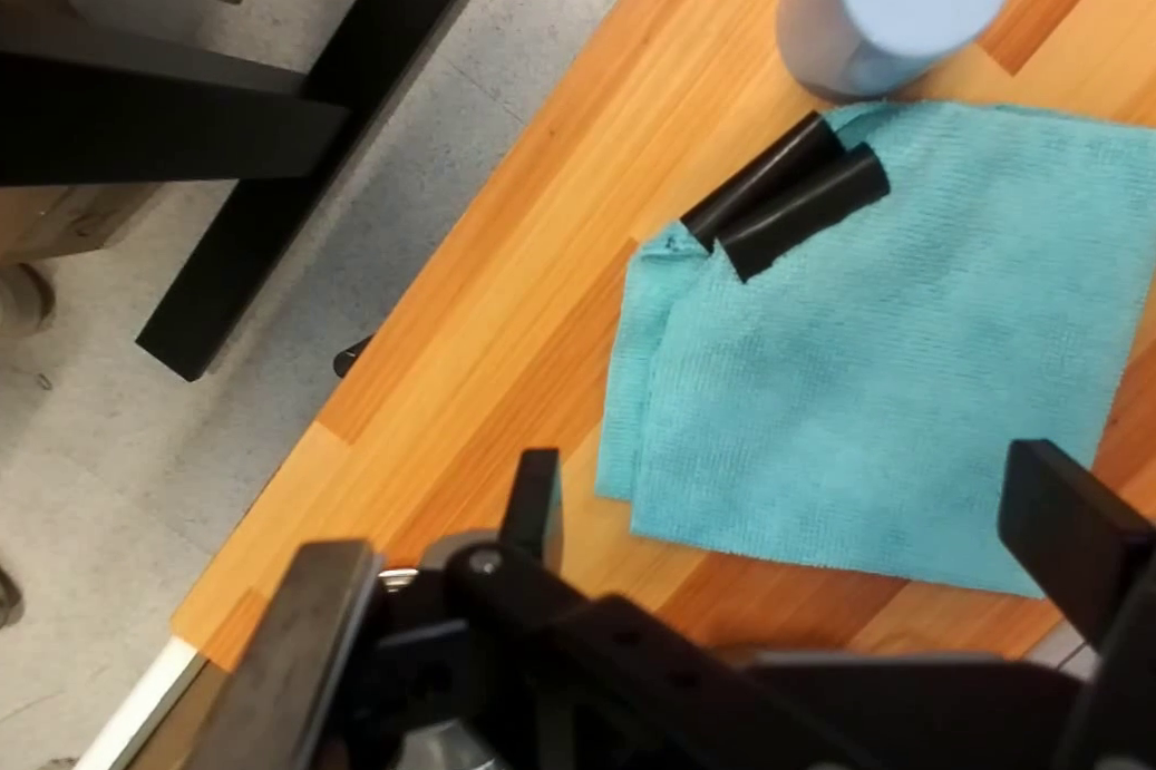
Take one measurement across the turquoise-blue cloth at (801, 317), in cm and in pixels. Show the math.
Real size ≈ 16.3 cm
Edge pixels: (624, 289), (1122, 370)
Size in pixels = √((1122 - 624)² + (370 - 289)²) = 505 px
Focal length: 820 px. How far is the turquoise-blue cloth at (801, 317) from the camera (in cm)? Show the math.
Distance = focal length · real size / size in pixels = 820 · 16.3 / 505 = 26.5 cm
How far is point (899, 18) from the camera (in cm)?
20.2
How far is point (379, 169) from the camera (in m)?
0.849
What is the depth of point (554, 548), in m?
0.138
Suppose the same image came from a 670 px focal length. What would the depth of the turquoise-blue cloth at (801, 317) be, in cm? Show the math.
Distance = focal length · real size / size in pixels = 670 · 16.3 / 505 = 21.6 cm
